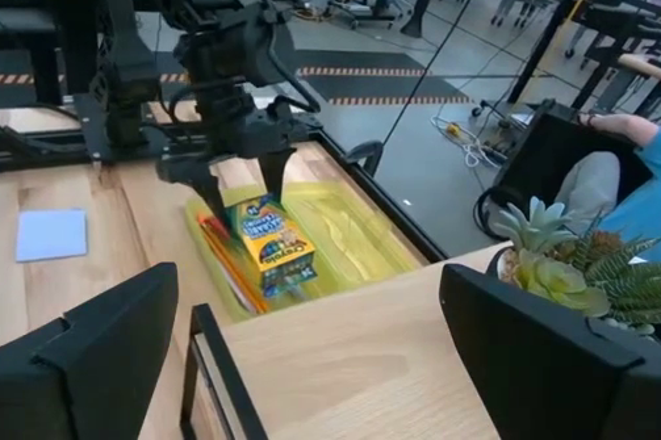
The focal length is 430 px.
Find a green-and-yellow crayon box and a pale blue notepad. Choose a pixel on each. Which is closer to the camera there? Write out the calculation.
Green-and-yellow crayon box: pixel (279, 244), depth ~ 48.7 cm
Pale blue notepad: pixel (50, 229), depth ~ 54.6 cm
Compare the depths: 48.7 < 54.6
Closer: green-and-yellow crayon box
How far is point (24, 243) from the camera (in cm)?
52.1
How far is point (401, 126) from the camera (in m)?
3.04
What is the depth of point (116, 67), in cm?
57.8
